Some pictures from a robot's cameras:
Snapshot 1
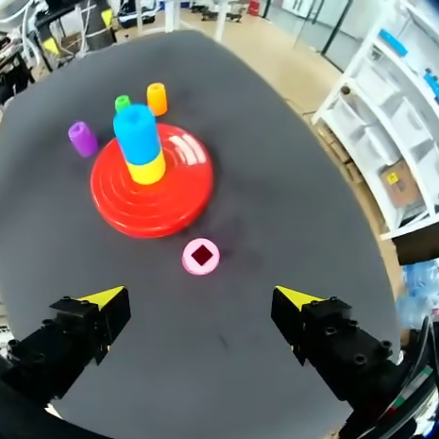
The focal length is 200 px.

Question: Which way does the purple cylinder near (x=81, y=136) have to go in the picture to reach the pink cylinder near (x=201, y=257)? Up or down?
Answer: down

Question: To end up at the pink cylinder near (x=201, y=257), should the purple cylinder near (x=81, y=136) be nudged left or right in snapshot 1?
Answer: right

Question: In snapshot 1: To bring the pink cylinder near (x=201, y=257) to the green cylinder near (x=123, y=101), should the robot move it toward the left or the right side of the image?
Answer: left

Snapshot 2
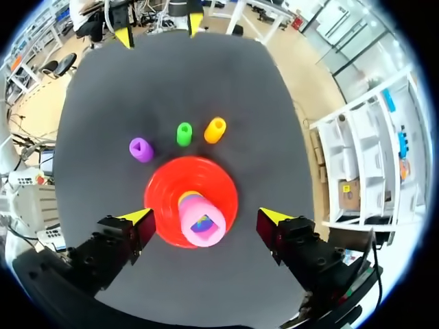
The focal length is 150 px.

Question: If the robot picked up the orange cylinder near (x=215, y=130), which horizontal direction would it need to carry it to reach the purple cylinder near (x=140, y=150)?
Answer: left

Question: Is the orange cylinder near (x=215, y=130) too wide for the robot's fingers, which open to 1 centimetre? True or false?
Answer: true

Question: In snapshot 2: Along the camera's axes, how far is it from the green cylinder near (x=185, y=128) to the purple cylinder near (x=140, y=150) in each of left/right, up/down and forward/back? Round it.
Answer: left 7 centimetres, down 4 centimetres, back 2 centimetres

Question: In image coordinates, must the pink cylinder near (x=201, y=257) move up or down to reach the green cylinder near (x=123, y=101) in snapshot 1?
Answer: up

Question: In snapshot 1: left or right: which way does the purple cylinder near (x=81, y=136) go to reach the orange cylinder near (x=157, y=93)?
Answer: right

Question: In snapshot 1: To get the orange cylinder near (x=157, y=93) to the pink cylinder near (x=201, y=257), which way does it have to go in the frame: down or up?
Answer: down

